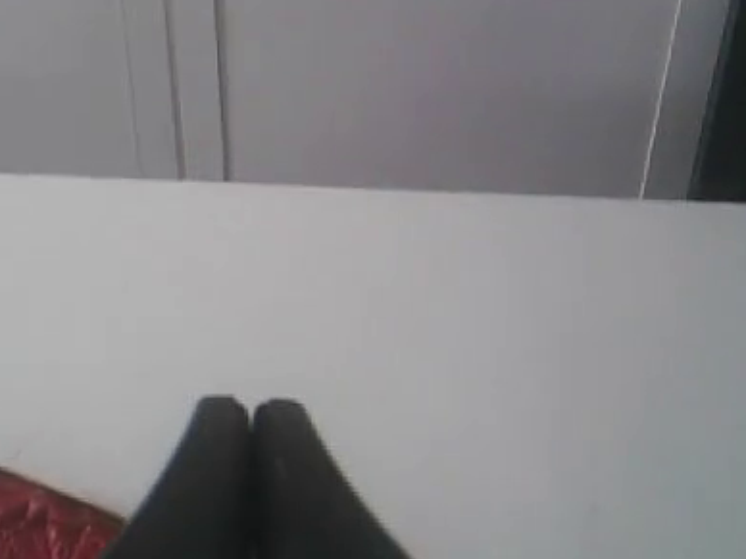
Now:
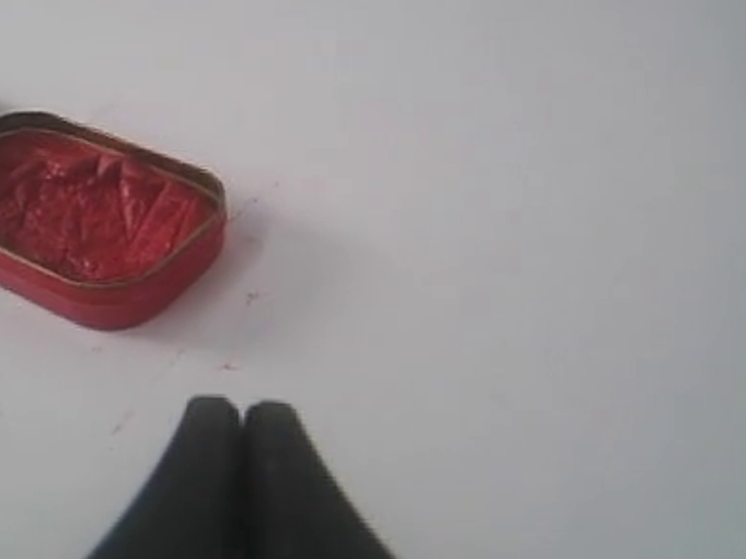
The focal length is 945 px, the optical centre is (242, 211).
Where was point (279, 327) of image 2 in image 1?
out of view
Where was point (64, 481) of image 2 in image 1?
out of view
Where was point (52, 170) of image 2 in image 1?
out of view
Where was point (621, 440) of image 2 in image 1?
out of view
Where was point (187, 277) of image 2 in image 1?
out of view
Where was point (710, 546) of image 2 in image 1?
out of view
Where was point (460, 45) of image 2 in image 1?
[322, 351]
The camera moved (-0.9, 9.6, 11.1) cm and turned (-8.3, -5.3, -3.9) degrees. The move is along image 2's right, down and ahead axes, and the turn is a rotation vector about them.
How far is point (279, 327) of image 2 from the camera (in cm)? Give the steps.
In image 1: out of view, so can't triangulate
Estimated depth ≈ 34.9 cm
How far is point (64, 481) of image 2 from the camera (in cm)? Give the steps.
In image 1: out of view, so can't triangulate
Estimated depth ≈ 30.3 cm
